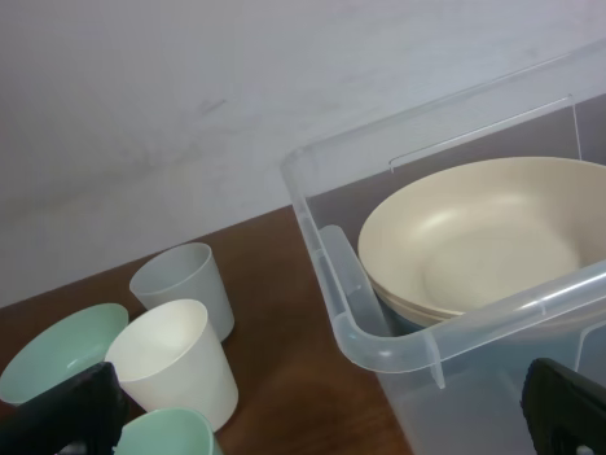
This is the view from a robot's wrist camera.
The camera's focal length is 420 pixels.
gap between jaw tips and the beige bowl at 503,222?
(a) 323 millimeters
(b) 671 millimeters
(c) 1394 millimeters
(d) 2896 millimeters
a
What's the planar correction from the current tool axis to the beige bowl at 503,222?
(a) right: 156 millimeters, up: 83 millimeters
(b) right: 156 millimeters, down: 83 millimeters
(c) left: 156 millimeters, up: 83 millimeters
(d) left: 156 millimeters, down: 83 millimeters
b
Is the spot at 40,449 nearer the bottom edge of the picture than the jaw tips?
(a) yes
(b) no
a
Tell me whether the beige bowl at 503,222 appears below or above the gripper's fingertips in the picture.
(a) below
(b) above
b
